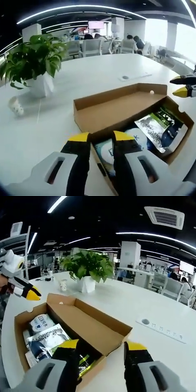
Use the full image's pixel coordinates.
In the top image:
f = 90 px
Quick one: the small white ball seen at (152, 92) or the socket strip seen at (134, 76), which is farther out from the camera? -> The socket strip
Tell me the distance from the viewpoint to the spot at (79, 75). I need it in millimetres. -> 543 mm
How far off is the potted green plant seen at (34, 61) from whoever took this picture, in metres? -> 0.250 m
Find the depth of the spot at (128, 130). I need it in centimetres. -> 19.0 cm
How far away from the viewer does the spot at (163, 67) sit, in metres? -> 0.684 m
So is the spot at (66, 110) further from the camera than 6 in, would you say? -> Yep
